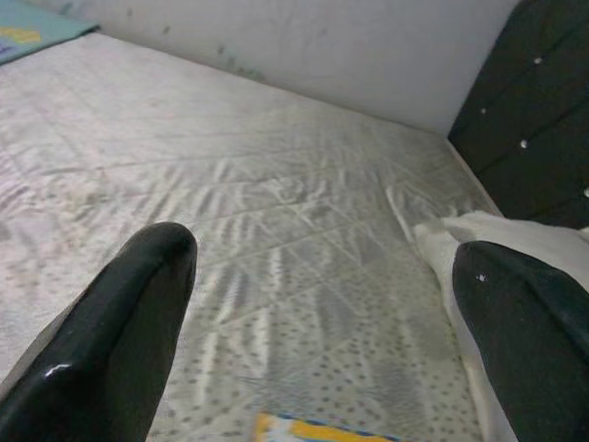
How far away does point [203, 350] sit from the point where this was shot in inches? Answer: It's roughly 18.6 in from the lens.
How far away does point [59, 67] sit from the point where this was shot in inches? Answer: It's roughly 39.4 in from the lens.
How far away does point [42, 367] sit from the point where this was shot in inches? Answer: It's roughly 2.2 in from the lens.
